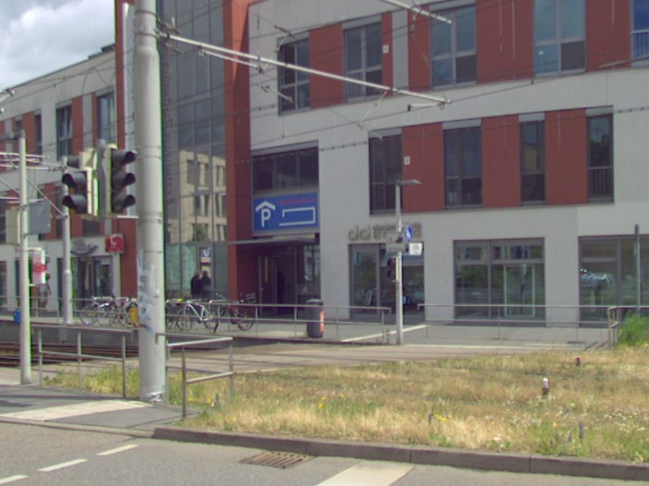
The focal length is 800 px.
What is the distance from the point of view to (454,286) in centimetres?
2691

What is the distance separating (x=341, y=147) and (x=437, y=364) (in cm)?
1528

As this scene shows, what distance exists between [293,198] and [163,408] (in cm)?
2092

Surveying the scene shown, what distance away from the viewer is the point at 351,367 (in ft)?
47.0

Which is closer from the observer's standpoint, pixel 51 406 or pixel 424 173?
pixel 51 406

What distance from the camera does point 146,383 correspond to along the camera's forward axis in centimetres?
1050

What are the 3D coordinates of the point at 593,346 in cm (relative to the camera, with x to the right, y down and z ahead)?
(627, 236, 1876)

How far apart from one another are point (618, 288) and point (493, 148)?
19.2ft

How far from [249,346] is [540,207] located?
404 inches

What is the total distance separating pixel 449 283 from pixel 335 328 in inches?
162

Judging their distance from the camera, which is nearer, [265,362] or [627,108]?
[265,362]

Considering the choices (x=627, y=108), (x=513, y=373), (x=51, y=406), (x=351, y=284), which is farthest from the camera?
(x=351, y=284)

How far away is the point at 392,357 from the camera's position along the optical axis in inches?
669

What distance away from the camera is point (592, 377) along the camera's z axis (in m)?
12.5

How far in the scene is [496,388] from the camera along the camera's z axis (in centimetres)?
1126

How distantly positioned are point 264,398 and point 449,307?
1275cm

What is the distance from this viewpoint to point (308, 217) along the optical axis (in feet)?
98.7

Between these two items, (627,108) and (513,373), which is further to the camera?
(627,108)

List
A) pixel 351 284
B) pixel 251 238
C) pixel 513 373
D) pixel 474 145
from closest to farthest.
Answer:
pixel 513 373 < pixel 474 145 < pixel 351 284 < pixel 251 238

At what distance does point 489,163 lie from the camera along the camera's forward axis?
26.4 m

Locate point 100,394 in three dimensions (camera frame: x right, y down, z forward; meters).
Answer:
(-3.21, 2.11, 11.34)

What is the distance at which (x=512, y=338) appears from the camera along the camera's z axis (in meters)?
22.3

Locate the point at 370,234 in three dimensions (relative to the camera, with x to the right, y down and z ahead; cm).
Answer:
(162, -29, 2846)
